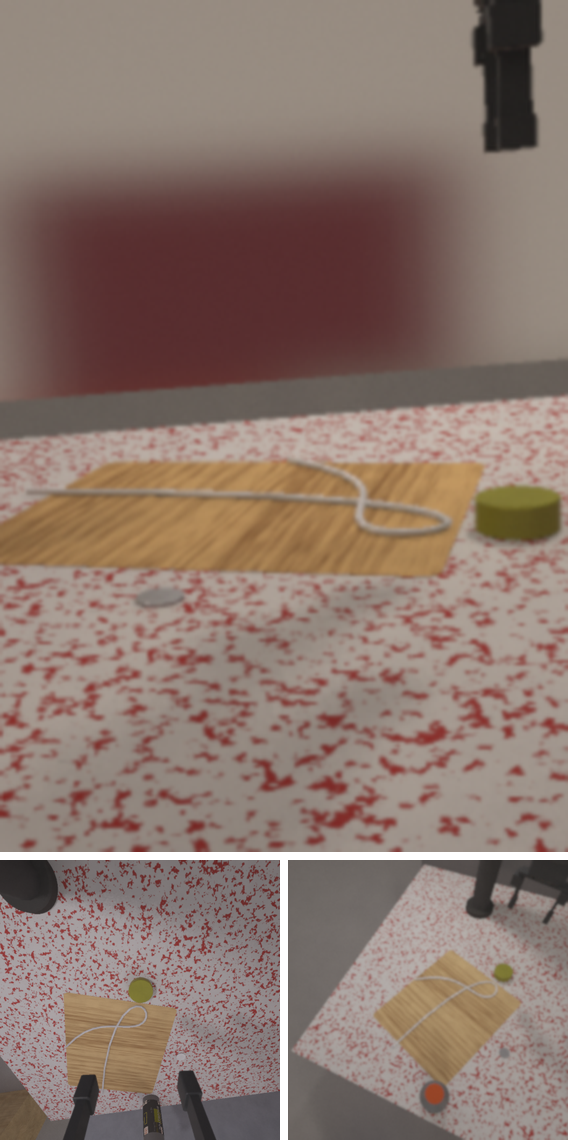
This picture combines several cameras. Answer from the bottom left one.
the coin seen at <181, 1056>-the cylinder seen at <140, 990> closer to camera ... cylinder
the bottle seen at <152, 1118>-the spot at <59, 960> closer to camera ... spot at <59, 960>
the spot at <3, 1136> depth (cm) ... 103.6
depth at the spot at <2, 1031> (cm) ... 35.0
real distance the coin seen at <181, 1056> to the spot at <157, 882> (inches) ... 15.0
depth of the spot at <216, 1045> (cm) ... 37.4
